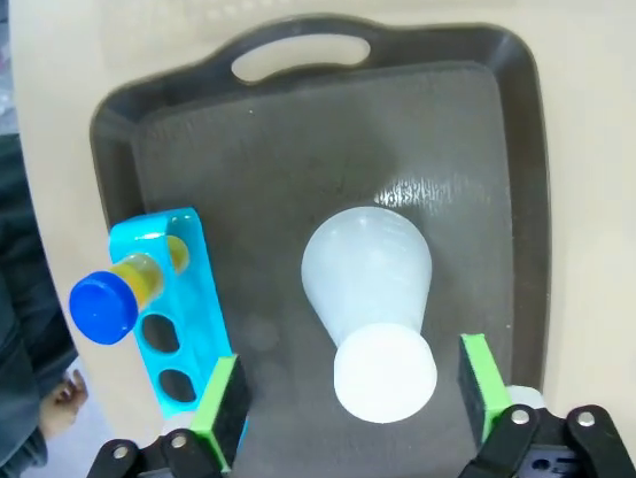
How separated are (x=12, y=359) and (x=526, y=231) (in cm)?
47.2

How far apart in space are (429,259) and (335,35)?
0.503ft

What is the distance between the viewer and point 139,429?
1.090ft

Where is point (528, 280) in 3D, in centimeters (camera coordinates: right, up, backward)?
(14.6, -2.9, -26.3)

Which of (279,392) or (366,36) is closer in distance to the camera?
(366,36)

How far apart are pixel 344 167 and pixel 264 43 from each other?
3.63 inches

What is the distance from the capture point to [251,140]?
26.1 centimetres

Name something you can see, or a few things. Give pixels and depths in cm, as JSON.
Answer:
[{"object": "blue four-hole rack", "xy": [204, 307], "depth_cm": 26.4}]

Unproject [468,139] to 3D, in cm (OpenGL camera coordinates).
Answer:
(9.8, 6.4, -25.3)

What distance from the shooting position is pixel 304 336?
29.3 centimetres

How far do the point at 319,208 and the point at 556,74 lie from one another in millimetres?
192

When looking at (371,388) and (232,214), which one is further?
(232,214)

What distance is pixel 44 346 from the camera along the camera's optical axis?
1.356ft

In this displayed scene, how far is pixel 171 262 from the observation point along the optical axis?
0.749ft

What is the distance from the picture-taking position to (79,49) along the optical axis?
25.3 centimetres

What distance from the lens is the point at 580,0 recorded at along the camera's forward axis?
0.738 feet

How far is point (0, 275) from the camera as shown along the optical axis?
33.2 centimetres

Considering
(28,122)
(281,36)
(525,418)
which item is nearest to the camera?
(525,418)
